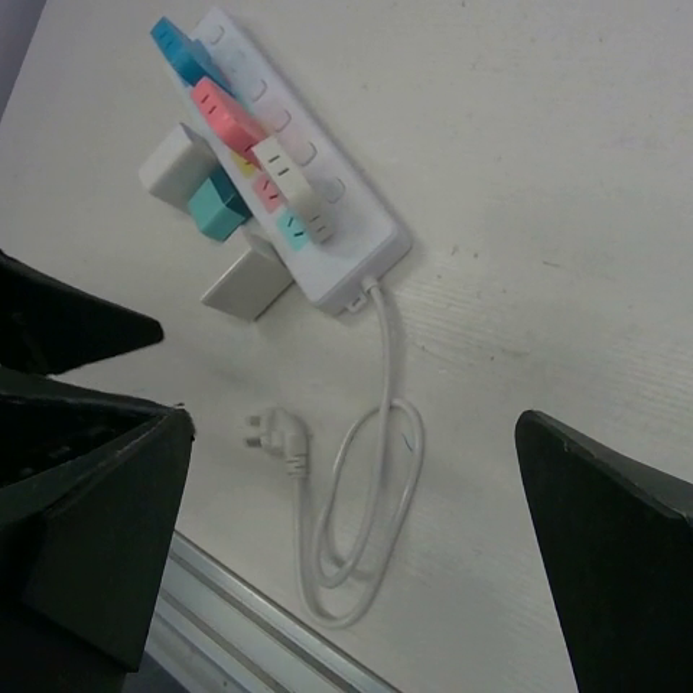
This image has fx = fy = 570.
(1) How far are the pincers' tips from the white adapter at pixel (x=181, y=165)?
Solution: About 36.9 centimetres
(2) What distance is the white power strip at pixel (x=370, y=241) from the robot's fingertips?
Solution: About 24.0 centimetres
